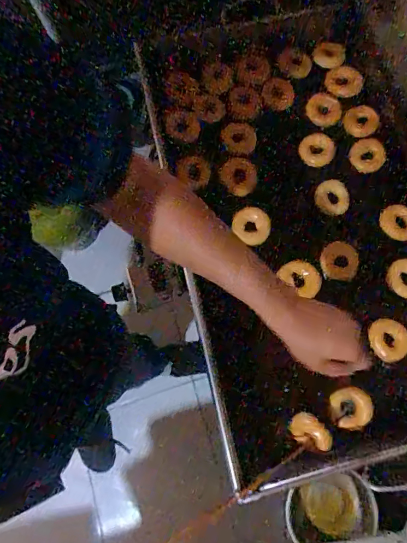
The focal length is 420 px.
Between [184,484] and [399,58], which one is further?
[184,484]

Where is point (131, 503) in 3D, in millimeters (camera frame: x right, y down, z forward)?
(-123, 412, 785)

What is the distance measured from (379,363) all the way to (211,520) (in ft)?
1.327

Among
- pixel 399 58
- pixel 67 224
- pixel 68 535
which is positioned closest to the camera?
pixel 67 224

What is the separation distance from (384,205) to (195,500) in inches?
25.76

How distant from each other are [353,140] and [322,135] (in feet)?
0.216

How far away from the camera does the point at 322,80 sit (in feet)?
2.626

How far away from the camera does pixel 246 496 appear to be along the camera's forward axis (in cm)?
61.1

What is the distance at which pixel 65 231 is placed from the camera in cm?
54.6

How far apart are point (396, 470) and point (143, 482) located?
441 millimetres

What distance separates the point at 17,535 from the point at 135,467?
0.700 feet

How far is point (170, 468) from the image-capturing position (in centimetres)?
79.6

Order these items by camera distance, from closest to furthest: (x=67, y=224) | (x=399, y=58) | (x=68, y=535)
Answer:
(x=67, y=224) → (x=399, y=58) → (x=68, y=535)

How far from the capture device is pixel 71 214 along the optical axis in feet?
1.742

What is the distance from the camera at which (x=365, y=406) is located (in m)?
0.685

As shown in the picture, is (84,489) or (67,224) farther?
(84,489)

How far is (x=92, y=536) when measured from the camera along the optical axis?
0.760 metres

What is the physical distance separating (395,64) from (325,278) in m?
0.408

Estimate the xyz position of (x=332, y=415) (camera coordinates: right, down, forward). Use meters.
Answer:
(0.221, 0.242, 0.697)

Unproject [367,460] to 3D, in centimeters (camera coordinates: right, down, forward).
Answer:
(24.3, 27.6, 60.4)

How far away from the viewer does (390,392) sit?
733mm

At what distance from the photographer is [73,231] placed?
21.51 inches
